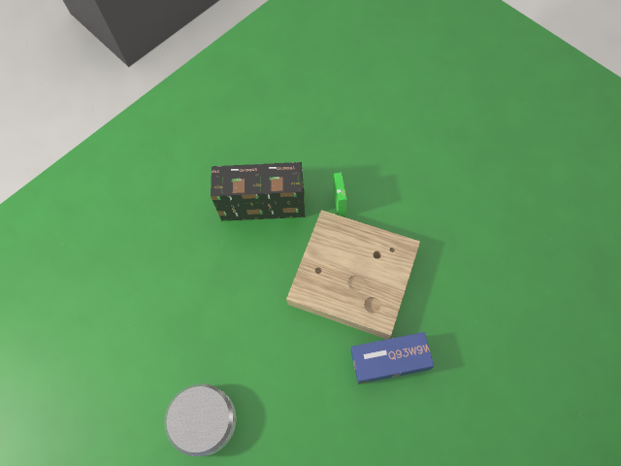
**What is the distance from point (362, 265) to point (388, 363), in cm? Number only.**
14

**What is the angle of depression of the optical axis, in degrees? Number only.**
67

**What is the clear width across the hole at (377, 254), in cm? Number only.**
1

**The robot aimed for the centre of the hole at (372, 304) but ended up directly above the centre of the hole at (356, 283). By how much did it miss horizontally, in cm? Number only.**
4

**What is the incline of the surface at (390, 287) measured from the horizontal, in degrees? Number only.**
0

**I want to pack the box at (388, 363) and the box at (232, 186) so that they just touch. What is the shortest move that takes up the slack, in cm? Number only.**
21

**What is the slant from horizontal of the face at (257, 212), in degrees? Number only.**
90

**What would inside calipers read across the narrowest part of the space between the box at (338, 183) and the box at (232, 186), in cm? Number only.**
4

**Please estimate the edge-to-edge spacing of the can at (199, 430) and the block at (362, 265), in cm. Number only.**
14

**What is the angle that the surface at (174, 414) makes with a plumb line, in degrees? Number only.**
89

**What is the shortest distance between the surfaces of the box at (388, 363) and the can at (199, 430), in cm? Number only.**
16

